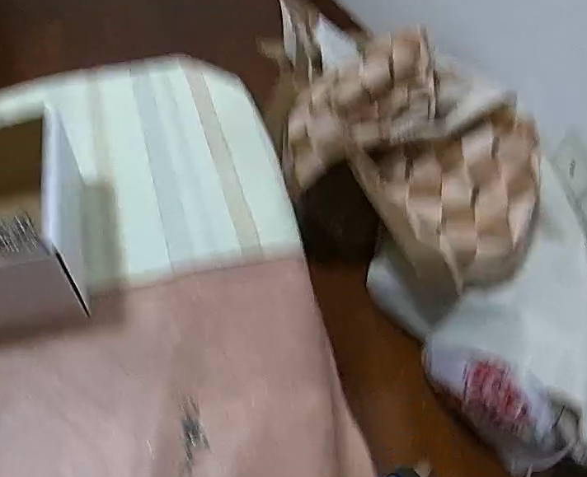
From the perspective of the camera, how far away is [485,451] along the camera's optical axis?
68.6 cm

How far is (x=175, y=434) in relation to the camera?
0.245 meters

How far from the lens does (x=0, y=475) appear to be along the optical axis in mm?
216

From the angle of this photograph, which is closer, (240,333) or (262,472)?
(262,472)

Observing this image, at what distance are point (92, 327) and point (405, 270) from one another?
0.541m

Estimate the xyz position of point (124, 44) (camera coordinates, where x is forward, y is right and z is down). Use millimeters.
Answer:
(1266, -427, -547)

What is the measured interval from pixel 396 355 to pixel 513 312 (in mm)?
211

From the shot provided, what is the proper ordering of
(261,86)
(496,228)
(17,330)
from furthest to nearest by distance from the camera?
(261,86)
(496,228)
(17,330)

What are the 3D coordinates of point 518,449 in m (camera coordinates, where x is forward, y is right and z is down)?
(0.616, 0.328, 0.268)

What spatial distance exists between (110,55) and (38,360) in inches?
45.96

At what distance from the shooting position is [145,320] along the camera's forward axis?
0.282 meters

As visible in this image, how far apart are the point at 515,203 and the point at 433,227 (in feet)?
0.416

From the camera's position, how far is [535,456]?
600 millimetres

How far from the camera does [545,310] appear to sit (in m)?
0.619

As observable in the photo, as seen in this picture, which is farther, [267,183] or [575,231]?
[575,231]

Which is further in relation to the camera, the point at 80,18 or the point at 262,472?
the point at 80,18

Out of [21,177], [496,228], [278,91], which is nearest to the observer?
[21,177]

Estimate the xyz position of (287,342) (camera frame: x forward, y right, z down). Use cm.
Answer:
(28.4, -0.3, 5.8)

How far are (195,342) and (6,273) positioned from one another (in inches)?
4.40

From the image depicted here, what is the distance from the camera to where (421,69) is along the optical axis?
2.379 ft

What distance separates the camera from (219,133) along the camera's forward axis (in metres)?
0.371

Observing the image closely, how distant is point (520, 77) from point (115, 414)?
30.96 inches

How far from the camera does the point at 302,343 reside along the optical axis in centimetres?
28.5
